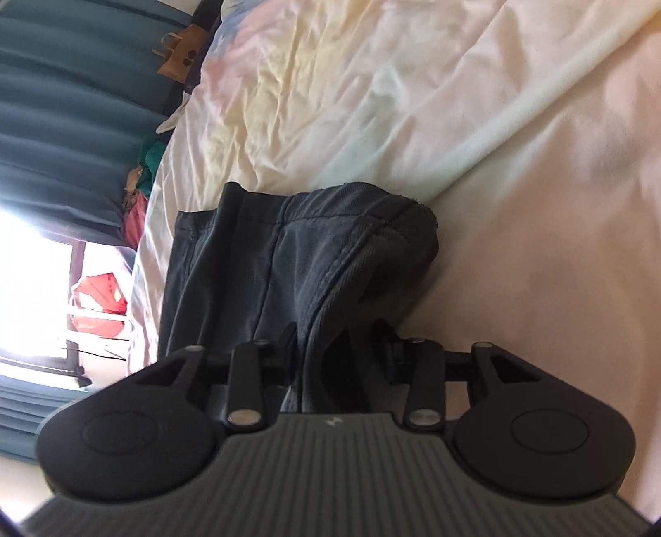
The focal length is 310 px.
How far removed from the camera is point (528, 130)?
0.378 ft

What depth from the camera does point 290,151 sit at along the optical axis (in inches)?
11.20

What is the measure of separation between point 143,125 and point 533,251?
1.746m

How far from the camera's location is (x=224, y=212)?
27.3 cm

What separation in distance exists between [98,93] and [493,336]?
1804mm

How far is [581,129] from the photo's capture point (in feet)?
0.310

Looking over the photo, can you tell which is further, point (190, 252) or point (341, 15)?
point (190, 252)

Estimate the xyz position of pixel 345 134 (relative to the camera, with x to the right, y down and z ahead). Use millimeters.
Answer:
(7, -93, 220)

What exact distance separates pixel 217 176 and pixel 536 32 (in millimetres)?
410

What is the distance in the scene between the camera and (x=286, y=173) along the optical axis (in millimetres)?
281

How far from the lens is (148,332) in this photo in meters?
0.520

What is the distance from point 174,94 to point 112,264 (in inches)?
36.81

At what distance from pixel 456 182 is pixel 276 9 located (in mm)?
478

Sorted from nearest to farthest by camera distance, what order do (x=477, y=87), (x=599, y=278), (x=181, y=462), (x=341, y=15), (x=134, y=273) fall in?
(x=181, y=462), (x=599, y=278), (x=477, y=87), (x=341, y=15), (x=134, y=273)

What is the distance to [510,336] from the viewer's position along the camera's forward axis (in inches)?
4.36

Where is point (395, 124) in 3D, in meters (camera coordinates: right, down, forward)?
(0.037, -0.084, 0.182)

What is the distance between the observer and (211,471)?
4.0 cm

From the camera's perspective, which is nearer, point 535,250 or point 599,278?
point 599,278

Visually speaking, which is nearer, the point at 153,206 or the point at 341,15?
the point at 341,15

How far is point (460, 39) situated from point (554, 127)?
0.308ft

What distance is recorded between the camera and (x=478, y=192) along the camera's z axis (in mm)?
133

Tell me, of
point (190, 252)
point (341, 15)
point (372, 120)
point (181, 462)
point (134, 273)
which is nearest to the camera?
point (181, 462)

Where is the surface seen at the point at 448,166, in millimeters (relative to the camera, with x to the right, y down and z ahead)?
(56, -46, 146)
